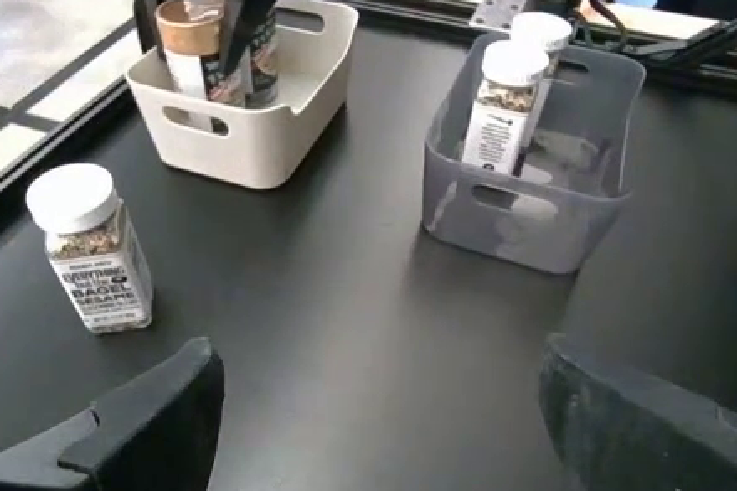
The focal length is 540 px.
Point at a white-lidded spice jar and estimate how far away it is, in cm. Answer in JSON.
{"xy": [77, 208], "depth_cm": 28.7}
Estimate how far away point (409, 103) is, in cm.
55.1
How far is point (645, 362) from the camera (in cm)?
35.1
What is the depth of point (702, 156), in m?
0.496
